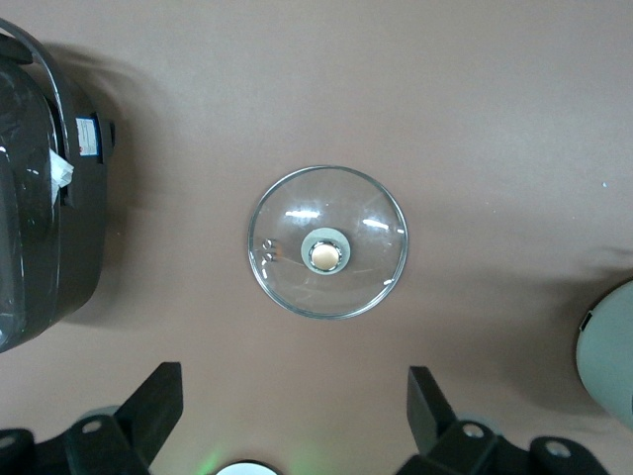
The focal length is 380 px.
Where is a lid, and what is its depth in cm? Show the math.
Position in the image: (326, 208)
Edges: (247, 242), (408, 242)
Apparent size = 408 - 247 = 161 px
True size ≈ 24.6 cm
Depth = focal length * true size / apparent size = 380 * 24.6 / 161 = 58.1 cm
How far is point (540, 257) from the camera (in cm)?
58.3
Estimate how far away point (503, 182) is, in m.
0.558
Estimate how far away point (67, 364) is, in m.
0.652
